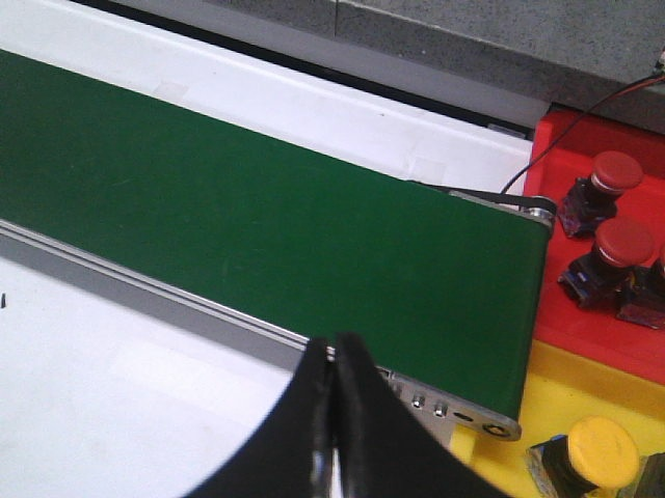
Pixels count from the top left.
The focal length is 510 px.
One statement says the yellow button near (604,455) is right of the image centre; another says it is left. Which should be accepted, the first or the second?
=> the first
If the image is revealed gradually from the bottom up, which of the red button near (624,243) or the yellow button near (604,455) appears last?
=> the red button
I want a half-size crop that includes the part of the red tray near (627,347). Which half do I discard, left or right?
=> left
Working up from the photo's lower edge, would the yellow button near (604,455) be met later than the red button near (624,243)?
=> no
